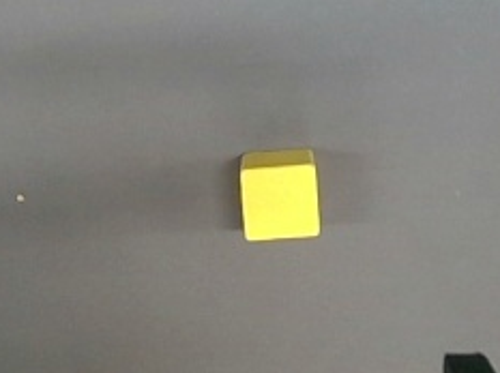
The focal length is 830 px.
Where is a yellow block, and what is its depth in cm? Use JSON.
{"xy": [280, 196], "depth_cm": 54.7}
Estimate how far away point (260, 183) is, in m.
0.546
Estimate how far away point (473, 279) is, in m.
0.595
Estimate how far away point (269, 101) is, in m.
0.581
